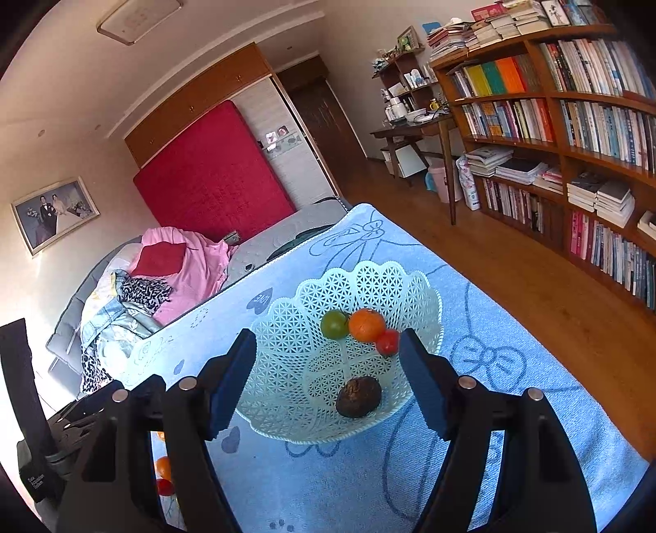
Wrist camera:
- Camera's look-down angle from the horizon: 27°
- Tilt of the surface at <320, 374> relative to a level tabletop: 2°
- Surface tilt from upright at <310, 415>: 54°
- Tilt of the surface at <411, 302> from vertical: 40°
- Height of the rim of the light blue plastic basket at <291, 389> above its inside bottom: 50 millimeters
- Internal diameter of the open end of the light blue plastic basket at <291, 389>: 206 millimeters
